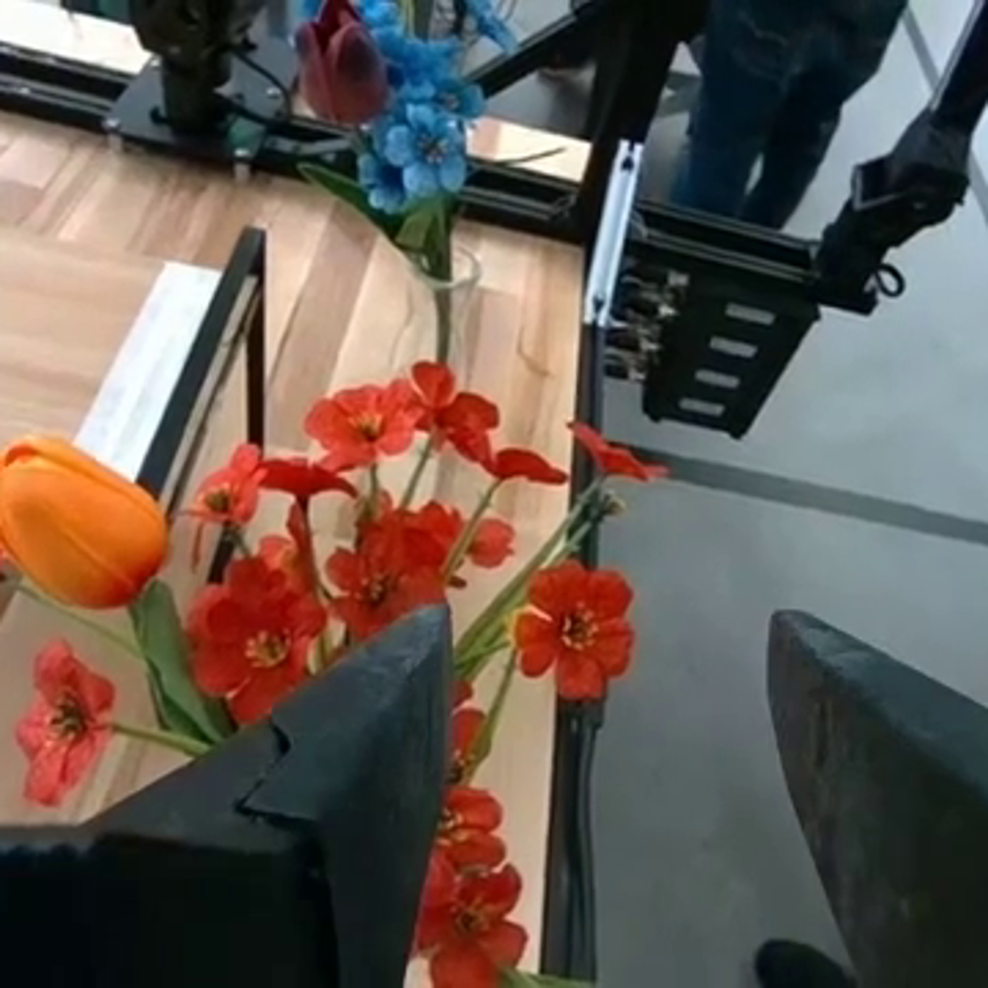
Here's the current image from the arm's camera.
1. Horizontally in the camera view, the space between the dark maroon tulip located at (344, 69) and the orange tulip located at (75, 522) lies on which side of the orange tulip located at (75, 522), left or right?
Right
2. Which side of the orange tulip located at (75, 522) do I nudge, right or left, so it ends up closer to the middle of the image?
Left
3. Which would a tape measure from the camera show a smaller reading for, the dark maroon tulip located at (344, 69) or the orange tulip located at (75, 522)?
The orange tulip
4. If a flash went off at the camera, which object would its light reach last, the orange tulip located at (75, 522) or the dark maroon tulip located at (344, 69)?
The dark maroon tulip
